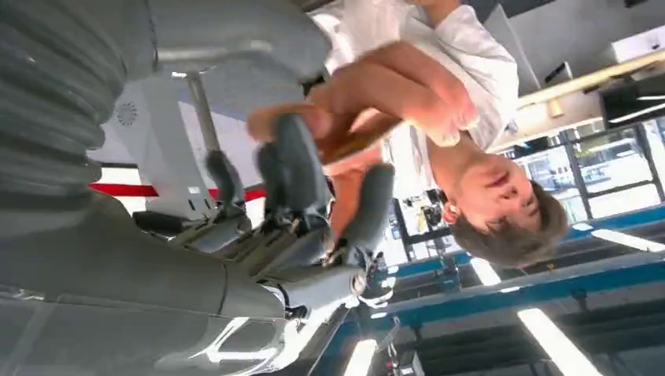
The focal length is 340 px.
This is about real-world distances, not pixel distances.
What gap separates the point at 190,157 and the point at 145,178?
0.18 m

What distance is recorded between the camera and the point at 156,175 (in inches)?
51.21

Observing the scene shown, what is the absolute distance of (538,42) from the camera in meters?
2.32

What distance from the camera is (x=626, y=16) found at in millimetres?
2114

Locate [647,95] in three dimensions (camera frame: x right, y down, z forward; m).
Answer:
(2.166, -0.661, 2.320)

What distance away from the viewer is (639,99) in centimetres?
234.0

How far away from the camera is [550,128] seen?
2.53 m

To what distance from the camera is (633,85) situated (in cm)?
234.3

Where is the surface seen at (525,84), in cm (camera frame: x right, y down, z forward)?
(130.2, -72.0, 228.7)

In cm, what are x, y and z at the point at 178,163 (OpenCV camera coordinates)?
(-60.4, -10.7, 131.8)

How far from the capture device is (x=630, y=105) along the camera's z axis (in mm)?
2362

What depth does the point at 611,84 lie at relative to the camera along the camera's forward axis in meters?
2.39

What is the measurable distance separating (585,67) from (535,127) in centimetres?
49.0

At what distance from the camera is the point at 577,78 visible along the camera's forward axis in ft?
7.14
